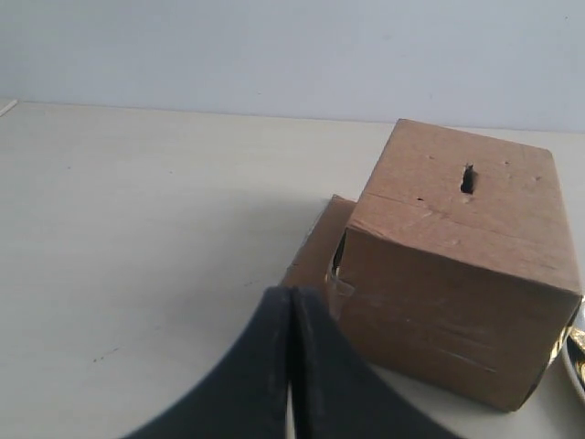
* **sensor-to-surface at (189, 388) distance:** 0.29 metres
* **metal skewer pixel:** no metal skewer visible
* **less depth (the box near (439, 284) vs the surface at (69, 16)):** the box near (439, 284)
* **true distance the surface at (149, 133) to the surface at (494, 114):** 0.49 metres
